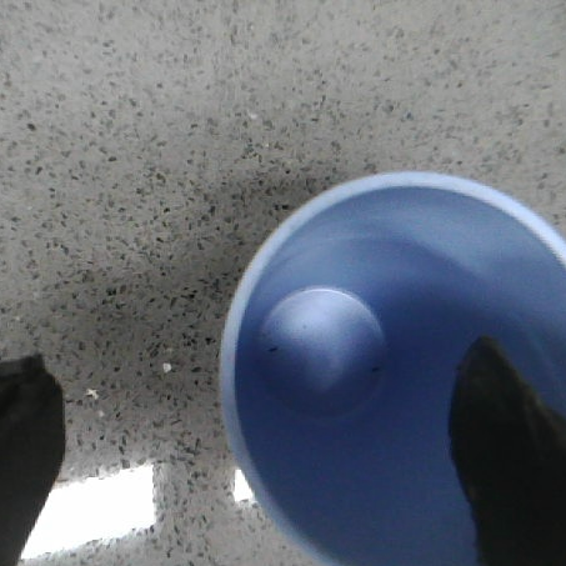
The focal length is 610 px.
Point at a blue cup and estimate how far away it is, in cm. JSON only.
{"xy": [362, 302], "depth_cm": 22.5}
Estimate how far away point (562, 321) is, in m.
0.129
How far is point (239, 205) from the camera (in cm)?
22.9
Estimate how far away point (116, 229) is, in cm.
22.3
